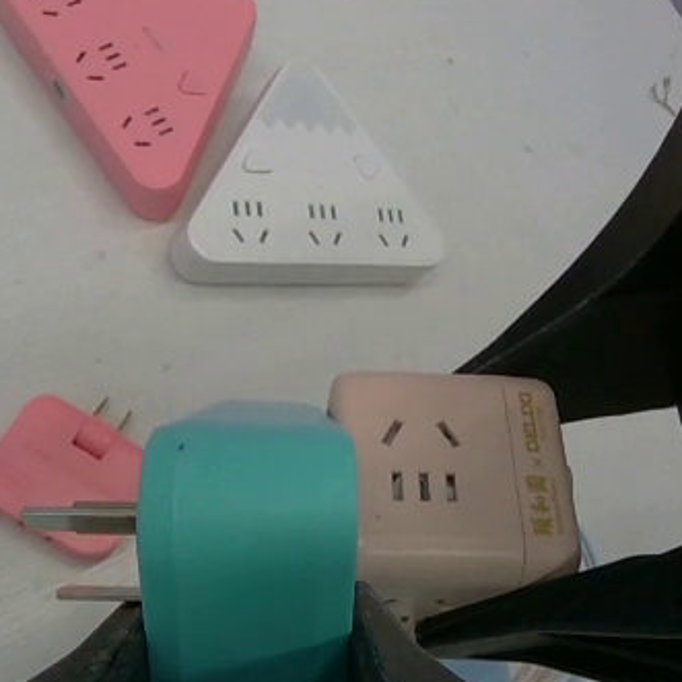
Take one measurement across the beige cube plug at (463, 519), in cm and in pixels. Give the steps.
True size ≈ 5.5 cm
Opposite edges: (438, 375), (477, 598)
Apparent size = √((477 - 438)² + (598 - 375)²) = 226 px
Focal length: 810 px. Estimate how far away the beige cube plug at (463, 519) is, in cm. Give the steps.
Depth = focal length × true size / apparent size = 810 × 5.5 / 226 = 19.7 cm
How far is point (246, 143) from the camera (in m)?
0.404
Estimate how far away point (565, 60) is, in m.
0.601
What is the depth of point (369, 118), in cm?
50.2
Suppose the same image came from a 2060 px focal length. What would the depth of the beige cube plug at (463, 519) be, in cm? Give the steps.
Depth = focal length × true size / apparent size = 2060 × 5.5 / 226 = 50.1 cm
